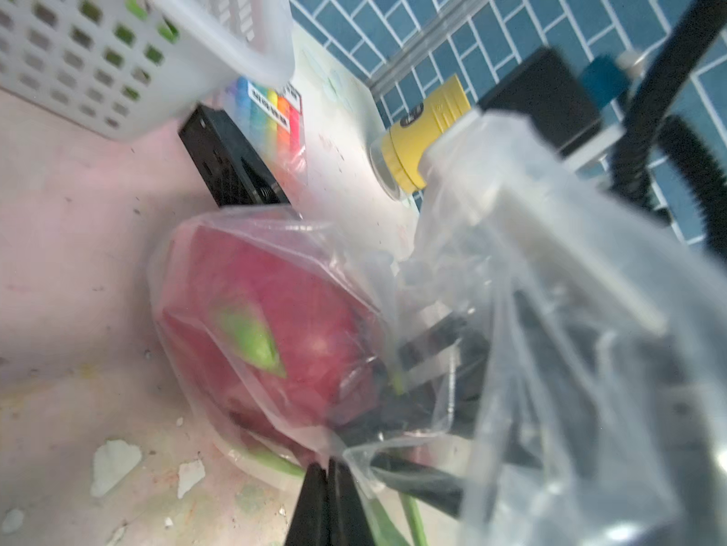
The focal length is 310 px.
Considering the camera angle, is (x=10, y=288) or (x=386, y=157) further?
(x=386, y=157)

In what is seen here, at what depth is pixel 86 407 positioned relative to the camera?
11.2 cm

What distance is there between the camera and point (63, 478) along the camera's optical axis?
0.099 metres

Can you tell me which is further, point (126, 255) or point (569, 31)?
point (569, 31)

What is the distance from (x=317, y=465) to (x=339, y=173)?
36.3 cm

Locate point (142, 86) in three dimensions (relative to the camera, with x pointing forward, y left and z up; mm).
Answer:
(133, 101, 79)

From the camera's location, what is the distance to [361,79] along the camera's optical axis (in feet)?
2.296

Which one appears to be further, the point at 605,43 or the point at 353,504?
the point at 605,43

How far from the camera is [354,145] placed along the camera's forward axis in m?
0.489

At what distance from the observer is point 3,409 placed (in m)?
0.093

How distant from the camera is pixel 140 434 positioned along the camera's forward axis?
0.408 feet

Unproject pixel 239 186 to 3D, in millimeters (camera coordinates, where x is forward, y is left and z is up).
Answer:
(203, 86, 55)

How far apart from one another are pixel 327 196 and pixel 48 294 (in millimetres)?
271

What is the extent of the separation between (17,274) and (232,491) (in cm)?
13.7

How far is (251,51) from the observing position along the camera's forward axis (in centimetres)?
12.1

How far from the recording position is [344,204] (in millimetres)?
382

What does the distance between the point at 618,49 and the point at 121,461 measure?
764 millimetres
